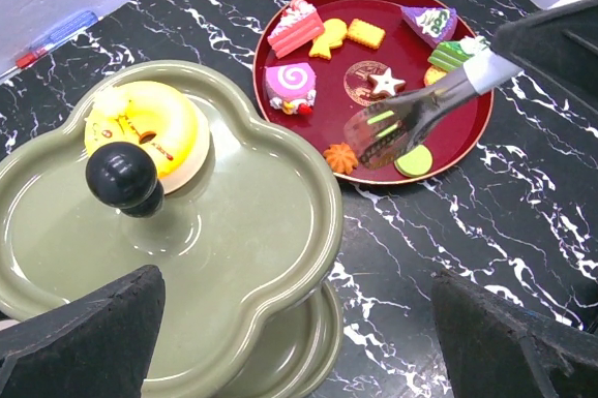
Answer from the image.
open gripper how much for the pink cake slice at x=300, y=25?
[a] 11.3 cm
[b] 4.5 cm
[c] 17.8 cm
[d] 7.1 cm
[b]
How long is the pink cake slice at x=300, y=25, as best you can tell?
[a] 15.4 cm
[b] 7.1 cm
[b]
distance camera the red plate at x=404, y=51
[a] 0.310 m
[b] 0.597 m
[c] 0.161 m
[b]
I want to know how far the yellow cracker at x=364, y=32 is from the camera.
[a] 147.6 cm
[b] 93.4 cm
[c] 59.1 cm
[c]
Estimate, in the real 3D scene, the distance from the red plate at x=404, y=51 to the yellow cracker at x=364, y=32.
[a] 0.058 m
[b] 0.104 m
[a]
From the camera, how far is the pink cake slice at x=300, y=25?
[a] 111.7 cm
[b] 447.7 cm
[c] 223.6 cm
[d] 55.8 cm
[d]
